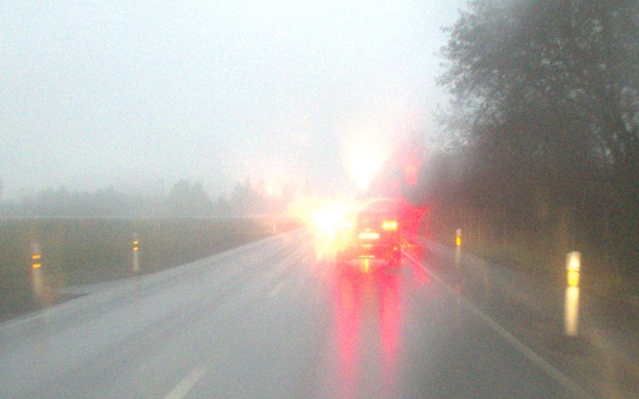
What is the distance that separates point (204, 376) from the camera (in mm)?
9257

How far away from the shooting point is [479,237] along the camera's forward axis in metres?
26.8

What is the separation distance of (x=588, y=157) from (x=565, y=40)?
28.5 ft

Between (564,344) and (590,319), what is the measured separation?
1.86 ft

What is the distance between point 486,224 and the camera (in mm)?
26710

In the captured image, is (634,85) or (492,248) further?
(492,248)

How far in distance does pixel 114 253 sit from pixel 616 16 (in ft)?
47.3

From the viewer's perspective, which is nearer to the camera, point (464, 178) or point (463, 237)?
point (463, 237)

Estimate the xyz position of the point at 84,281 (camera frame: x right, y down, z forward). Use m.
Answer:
(-6.10, 2.06, 26.11)

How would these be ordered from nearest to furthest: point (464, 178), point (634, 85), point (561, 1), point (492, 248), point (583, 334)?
point (583, 334) → point (634, 85) → point (561, 1) → point (492, 248) → point (464, 178)

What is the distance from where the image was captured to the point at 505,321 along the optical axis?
1333 centimetres

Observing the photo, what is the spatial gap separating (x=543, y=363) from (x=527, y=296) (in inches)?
107

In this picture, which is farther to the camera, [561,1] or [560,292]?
[561,1]

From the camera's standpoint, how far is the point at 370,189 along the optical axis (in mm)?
25564

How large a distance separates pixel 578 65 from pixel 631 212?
30.9 feet

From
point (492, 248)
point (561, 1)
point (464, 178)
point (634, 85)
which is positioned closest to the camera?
point (634, 85)

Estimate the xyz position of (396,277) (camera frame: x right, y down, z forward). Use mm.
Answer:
(2010, 1943, 25567)

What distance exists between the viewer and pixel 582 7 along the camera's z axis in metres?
24.2

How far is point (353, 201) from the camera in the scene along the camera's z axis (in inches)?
1005

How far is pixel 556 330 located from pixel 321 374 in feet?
14.6

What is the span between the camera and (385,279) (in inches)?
1001

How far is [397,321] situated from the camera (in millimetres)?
25403

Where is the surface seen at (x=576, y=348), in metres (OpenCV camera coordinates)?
(3.25, 1.80, 12.27)
